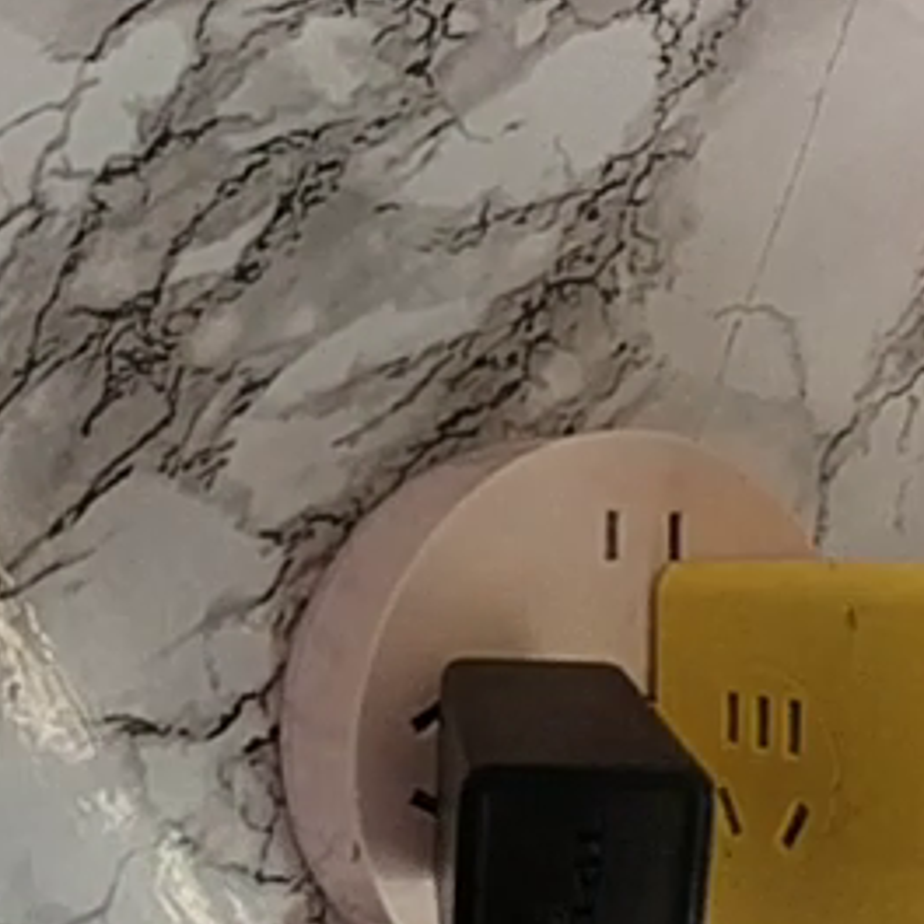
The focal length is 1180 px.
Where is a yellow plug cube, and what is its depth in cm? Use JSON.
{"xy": [922, 736], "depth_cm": 14.3}
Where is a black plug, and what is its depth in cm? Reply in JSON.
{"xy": [579, 806], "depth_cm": 11.7}
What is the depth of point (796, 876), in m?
0.156
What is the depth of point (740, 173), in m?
0.255
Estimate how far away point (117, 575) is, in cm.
17.5
